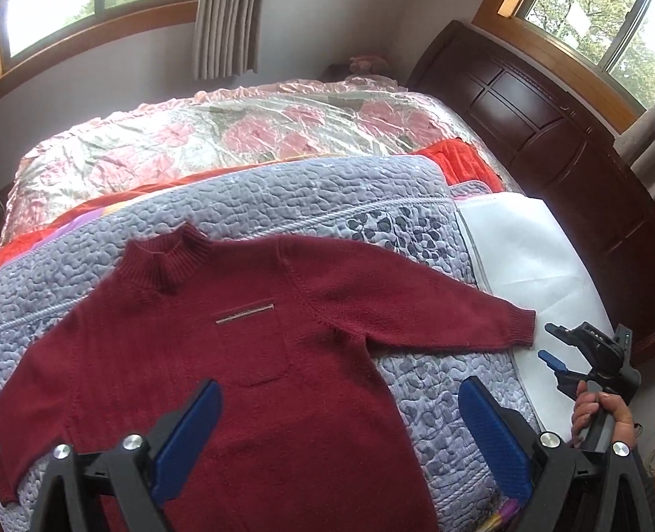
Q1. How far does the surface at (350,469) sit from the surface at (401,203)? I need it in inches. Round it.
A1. ~17 inches

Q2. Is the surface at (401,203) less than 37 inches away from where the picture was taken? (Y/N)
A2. Y

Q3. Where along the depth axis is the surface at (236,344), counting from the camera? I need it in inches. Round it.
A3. ~15 inches

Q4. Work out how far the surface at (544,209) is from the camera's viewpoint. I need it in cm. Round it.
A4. ~66 centimeters

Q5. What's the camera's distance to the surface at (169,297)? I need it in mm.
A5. ~380 millimeters

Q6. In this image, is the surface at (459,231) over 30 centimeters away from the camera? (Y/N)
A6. Y

